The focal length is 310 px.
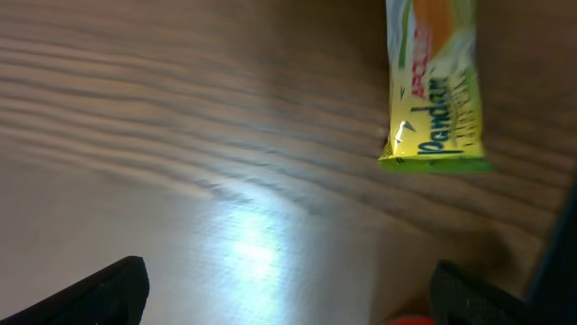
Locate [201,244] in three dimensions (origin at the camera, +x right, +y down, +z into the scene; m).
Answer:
(-0.058, 0.056, 0.206)

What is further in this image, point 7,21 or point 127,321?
point 7,21

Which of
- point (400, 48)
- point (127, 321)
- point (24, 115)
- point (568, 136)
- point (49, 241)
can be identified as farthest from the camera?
point (49, 241)

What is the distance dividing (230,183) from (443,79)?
132mm

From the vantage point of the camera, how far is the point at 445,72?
15.0 centimetres

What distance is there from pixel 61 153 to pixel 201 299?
5.37 inches

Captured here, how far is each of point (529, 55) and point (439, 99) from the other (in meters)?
0.06

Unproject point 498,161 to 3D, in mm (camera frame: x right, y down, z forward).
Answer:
(122, -1, 179)

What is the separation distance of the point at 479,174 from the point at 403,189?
4.4 centimetres

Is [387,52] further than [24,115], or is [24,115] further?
[24,115]

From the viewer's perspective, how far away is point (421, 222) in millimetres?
191

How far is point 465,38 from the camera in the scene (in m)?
0.15

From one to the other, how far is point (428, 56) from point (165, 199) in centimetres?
17.4

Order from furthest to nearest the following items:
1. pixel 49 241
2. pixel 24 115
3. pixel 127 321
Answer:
1. pixel 49 241
2. pixel 24 115
3. pixel 127 321

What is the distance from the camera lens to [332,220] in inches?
7.68

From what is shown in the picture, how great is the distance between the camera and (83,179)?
20.1 cm

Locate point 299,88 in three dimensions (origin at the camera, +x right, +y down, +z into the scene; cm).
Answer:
(0.6, -4.2, 17.8)

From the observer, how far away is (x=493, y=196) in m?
0.18

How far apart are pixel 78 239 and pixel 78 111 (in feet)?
0.30

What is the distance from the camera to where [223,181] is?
19.4 cm

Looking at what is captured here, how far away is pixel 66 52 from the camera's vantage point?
182mm

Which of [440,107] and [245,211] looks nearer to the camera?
[440,107]

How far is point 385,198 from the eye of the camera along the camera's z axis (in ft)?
0.62
